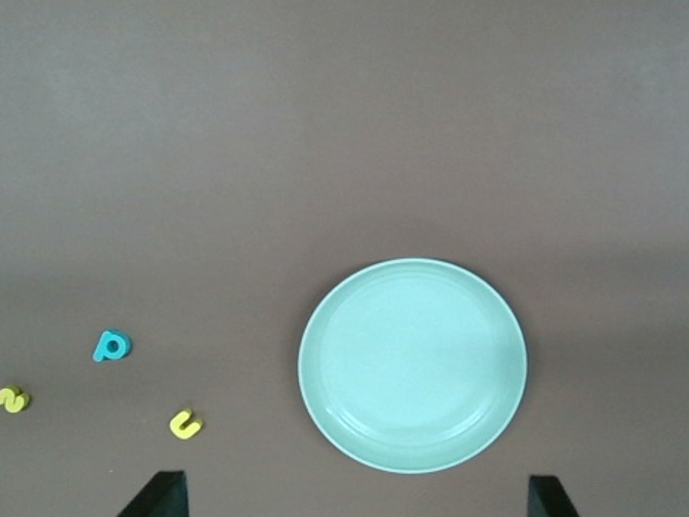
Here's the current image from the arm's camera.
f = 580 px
In the gripper's forward direction, the gap from the tips to the green plate near 413,363 measures 35.3 cm.
Relative to the jaws, the side-to-side position of the green plate near 413,363 is 2.5 cm right.
